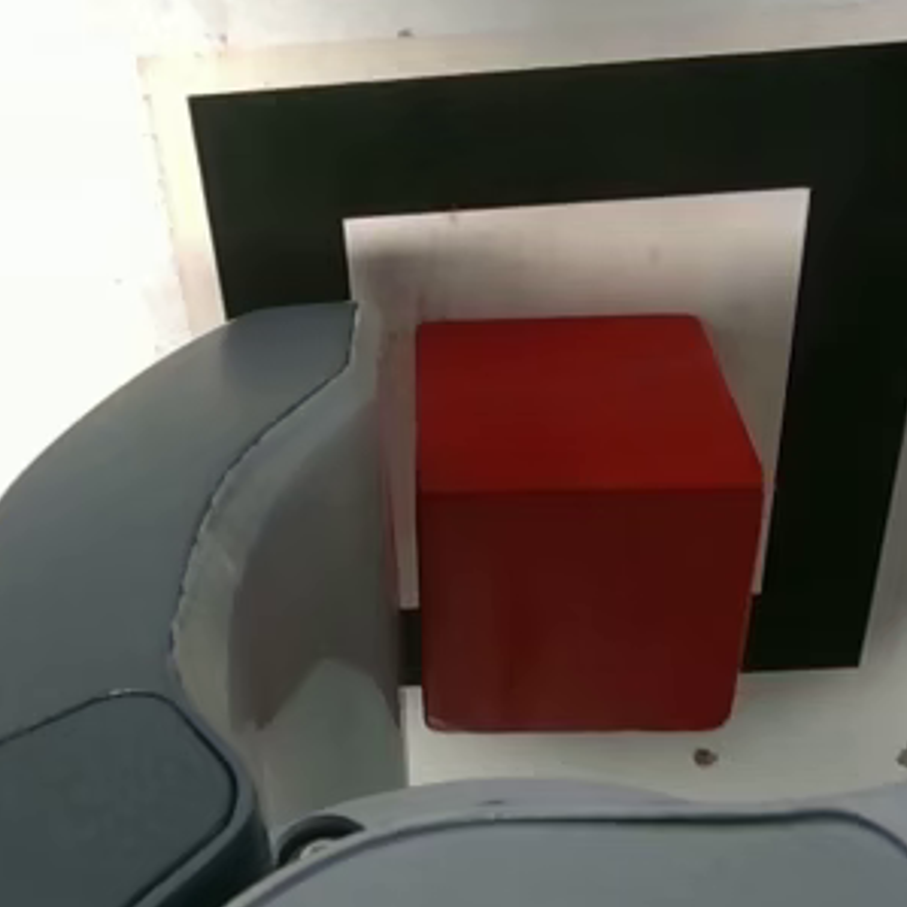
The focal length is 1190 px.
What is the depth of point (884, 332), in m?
0.165
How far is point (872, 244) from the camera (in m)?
0.158
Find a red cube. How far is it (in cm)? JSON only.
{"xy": [586, 480], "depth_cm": 13.1}
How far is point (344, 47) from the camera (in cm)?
14.7
